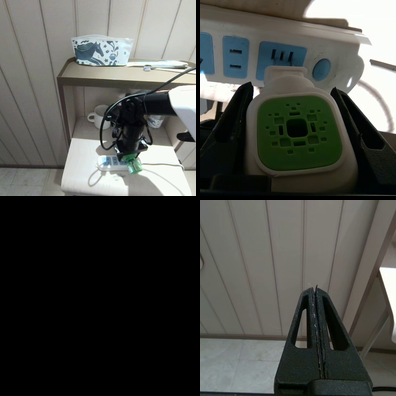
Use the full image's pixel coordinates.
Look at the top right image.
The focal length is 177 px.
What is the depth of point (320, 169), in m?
0.070
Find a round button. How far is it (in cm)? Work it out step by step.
Pixel: (321, 69)
Opposite edges: (315, 80), (327, 59)
Apparent span = √((327 - 315)² + (80 - 59)²) = 24 px
Actual span ≈ 1.9 cm
Distance = focal length × actual span / apparent span = 177 × 1.9 / 24 = 14.0 cm
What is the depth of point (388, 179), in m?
0.066
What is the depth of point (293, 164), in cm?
7.2
